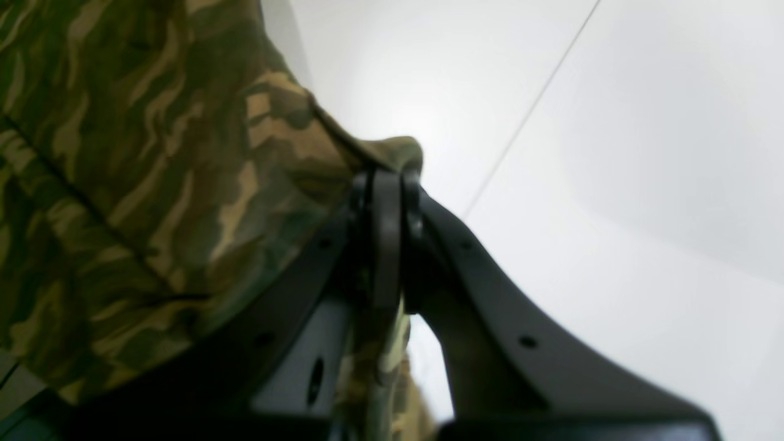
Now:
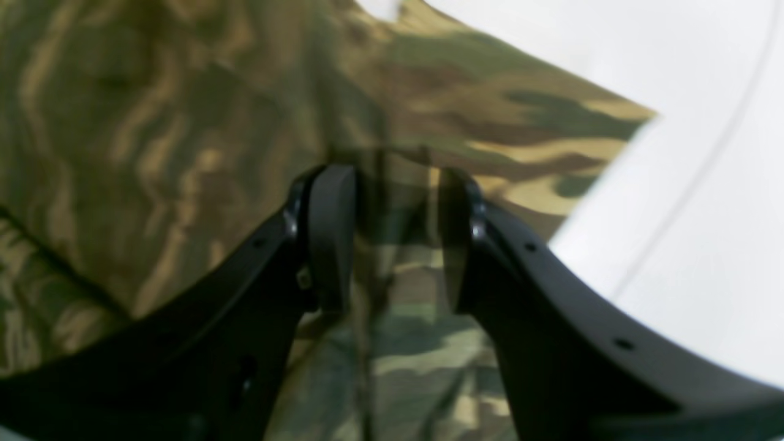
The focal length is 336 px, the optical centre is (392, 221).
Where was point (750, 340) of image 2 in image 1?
[520, 271]
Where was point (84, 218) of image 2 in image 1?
[88, 139]
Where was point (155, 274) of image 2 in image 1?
[137, 188]
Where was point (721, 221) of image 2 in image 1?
[503, 197]
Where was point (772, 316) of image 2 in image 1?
[530, 257]
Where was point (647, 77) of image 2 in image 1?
[467, 113]
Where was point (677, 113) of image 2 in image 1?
[481, 134]
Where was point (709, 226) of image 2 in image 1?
[497, 199]
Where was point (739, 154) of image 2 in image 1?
[511, 161]
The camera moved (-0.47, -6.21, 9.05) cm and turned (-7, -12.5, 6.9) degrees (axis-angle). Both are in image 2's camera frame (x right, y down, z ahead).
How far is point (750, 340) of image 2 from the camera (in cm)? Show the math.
Match in image 1: (520, 271)
Lens distortion: too large to triangulate
Depth ~ 15.2 cm
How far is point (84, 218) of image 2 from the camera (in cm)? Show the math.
Match in image 1: (88, 139)
Lens distortion: small
With the camera's turn undone = (88, 139) rotated by (7, 12.5, -6.9) degrees = (186, 139)
Shift in x = 186 - 84 = 102 px
Pixels from centre = 186 - 392 = -206 px
Depth = (focal length * move right - pixels from centre * move ahead) / shift = (336 * (-0.47) - (-206) * 9.05) / 102 = (-157.92 - (-1864.3)) / 102 = 1706.38 / 102 = 16.7 cm
